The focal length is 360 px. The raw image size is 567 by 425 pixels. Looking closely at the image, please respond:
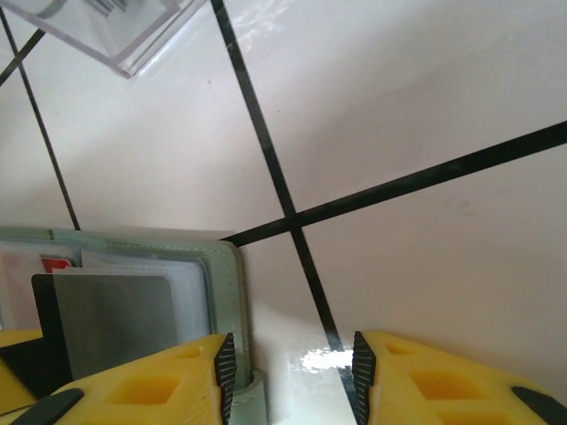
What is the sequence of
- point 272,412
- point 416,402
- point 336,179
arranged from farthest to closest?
point 272,412, point 336,179, point 416,402

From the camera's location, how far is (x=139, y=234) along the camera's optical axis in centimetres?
13.0

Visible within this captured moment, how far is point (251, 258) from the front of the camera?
107 millimetres

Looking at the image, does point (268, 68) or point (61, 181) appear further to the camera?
point (61, 181)

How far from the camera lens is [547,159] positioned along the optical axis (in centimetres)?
6.8

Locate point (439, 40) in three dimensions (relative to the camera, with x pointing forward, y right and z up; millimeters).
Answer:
(73, 32, 35)

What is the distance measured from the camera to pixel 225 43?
9.9 cm

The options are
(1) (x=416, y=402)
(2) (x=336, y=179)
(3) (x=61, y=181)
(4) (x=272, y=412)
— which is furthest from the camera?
(3) (x=61, y=181)

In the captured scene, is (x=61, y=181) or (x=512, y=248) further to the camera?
(x=61, y=181)

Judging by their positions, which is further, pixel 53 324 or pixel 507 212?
pixel 53 324

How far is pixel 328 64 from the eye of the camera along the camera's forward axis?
0.281 ft

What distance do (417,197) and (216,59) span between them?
66 mm

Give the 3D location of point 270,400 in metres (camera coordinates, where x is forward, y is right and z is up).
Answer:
(0.112, -0.004, -0.059)

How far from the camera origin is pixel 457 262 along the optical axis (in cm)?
7.9

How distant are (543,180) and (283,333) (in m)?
0.075

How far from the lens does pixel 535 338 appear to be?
73mm

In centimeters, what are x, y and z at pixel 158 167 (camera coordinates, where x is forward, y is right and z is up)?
(12.0, -4.1, 1.5)

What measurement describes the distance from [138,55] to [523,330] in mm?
129

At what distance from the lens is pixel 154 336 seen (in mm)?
117

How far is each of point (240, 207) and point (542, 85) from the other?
0.076 m

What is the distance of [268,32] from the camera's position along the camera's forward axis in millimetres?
92

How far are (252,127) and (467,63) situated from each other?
0.175 ft

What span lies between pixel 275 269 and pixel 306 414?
1.79 inches
